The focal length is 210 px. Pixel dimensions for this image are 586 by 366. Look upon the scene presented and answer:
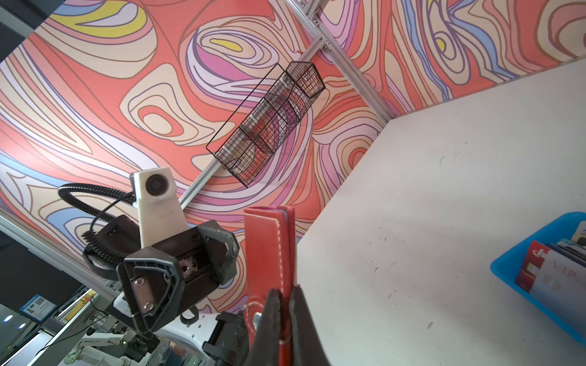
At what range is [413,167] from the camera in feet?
1.620

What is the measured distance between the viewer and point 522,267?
215mm

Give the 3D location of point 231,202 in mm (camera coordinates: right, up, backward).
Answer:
(-170, -67, -700)

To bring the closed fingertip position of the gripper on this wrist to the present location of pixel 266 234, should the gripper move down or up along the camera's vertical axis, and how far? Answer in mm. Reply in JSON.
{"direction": "up", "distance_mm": 27}

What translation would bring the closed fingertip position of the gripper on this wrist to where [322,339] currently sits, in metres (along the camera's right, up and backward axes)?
(0.078, -0.223, -0.287)

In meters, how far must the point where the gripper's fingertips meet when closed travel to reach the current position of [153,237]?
0.179

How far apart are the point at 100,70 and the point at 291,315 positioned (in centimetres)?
81.4

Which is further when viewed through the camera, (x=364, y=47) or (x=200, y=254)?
(x=364, y=47)

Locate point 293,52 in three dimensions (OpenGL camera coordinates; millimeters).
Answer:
(43, 421, -714)

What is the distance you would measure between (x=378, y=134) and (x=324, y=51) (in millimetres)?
347

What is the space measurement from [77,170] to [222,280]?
664mm

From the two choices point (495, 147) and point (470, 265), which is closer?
point (470, 265)

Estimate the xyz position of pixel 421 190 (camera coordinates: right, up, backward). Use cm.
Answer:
(29.6, -1.6, -43.1)

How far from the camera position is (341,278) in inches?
17.31

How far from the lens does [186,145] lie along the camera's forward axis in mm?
654

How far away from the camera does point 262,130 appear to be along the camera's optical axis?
687mm

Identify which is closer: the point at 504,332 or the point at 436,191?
the point at 504,332

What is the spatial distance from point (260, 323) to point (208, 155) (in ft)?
2.140

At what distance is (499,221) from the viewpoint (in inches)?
11.20

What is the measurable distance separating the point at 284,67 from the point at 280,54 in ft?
0.141

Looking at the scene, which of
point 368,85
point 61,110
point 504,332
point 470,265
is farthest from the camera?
point 368,85

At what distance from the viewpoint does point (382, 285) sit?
1.170 ft

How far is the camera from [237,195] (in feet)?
2.305

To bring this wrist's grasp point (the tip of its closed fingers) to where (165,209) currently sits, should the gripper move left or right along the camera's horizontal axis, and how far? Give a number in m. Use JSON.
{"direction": "left", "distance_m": 0.124}

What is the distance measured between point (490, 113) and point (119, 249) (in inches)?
26.91

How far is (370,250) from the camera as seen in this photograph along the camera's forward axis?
42.8 centimetres

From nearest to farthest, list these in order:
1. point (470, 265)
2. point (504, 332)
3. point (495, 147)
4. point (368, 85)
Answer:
point (504, 332) → point (470, 265) → point (495, 147) → point (368, 85)
